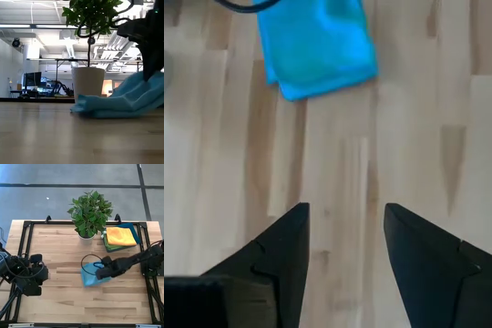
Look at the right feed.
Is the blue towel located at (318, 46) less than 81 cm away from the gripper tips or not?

Yes

